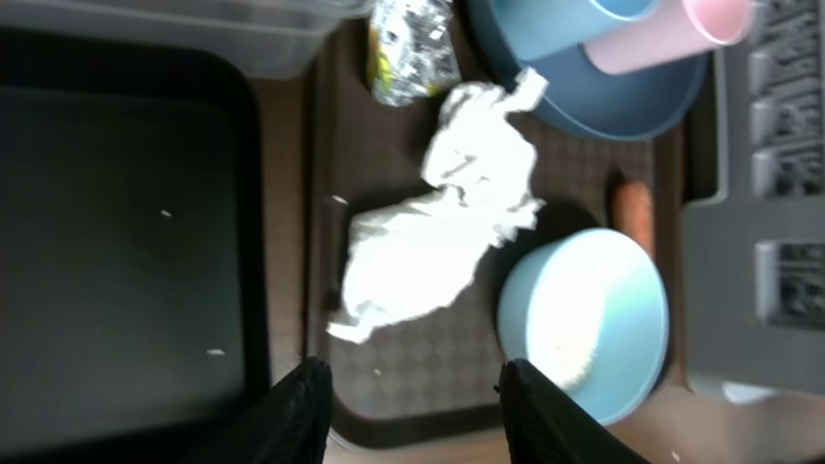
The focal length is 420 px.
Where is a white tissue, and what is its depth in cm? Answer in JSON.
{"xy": [422, 240], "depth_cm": 22.7}
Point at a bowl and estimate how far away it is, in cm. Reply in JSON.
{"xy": [625, 107], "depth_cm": 30.5}
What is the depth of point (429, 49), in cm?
25.1
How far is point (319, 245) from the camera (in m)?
0.23
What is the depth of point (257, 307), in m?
0.21
